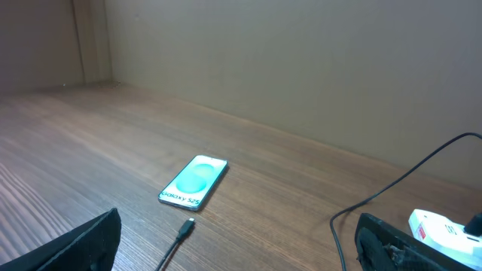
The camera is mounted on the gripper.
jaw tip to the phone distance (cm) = 30.2
